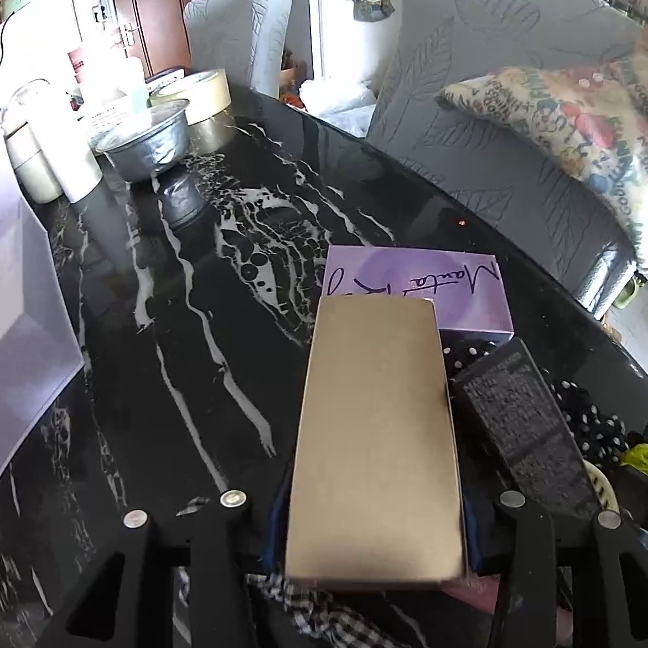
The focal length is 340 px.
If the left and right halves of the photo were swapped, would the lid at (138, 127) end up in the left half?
no

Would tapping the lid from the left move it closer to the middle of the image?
yes

